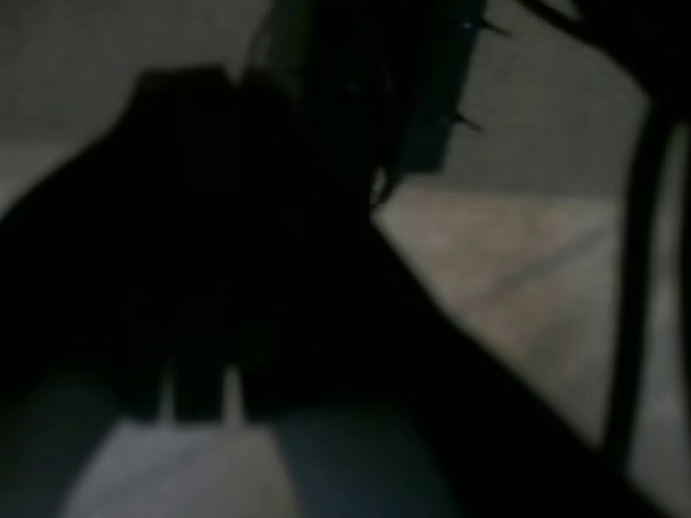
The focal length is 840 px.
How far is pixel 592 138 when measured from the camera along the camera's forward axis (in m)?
0.753

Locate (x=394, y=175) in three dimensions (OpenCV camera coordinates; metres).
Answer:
(0.034, -0.064, 0.652)

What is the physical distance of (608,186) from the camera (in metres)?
0.788

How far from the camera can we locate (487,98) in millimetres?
710

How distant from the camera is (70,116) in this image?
64.4cm

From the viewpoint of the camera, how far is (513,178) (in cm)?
76.7

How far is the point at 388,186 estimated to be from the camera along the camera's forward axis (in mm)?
694

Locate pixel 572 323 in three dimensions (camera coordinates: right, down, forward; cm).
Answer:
(21.7, 6.1, 89.7)

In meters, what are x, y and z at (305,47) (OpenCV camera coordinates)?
(-0.032, -0.162, 0.635)

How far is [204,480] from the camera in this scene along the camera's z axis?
97.2 centimetres

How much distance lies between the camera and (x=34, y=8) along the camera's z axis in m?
0.581

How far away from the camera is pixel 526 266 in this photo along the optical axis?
838 mm
